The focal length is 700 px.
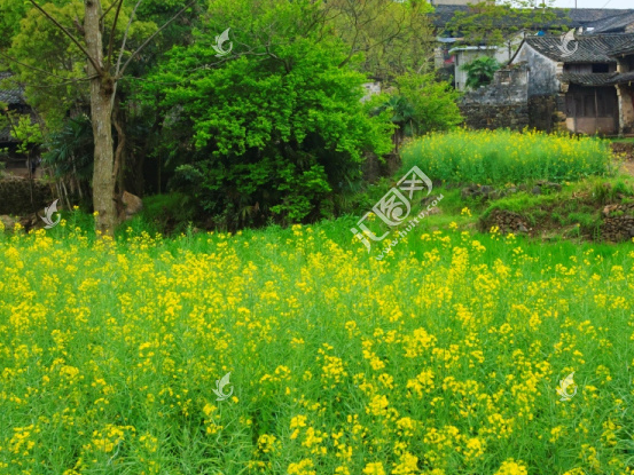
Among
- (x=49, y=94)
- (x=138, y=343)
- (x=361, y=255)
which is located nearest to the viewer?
(x=138, y=343)

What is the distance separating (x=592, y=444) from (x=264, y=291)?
3098 mm

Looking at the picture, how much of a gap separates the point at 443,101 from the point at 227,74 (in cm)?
1002

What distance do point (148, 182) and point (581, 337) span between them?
17512 mm

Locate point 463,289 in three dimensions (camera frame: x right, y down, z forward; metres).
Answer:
(1.23, 0.43, 5.74)

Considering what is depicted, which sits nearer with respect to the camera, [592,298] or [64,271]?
[592,298]

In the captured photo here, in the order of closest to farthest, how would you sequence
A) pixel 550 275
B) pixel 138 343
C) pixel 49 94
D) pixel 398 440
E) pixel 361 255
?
pixel 398 440 < pixel 138 343 < pixel 550 275 < pixel 361 255 < pixel 49 94

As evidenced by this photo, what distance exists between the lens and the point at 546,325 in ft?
16.3

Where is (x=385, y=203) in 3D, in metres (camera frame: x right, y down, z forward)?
(1.48, -0.74, 14.84)

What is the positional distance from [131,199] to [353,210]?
704 cm

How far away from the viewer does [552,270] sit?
314 inches

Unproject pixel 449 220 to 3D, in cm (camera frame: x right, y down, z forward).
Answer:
(246, -32, 1267)

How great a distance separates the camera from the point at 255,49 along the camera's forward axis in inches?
563

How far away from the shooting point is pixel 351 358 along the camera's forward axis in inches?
183

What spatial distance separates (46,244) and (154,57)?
10.6 meters

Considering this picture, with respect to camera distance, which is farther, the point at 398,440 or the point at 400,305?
the point at 400,305

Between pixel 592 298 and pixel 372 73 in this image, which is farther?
pixel 372 73

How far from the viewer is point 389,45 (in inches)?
1150

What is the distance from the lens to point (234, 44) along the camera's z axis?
14729 millimetres

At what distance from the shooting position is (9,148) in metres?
32.4

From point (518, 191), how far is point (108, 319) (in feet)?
30.2

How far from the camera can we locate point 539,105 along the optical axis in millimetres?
28475

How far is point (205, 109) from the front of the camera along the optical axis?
14.9 meters
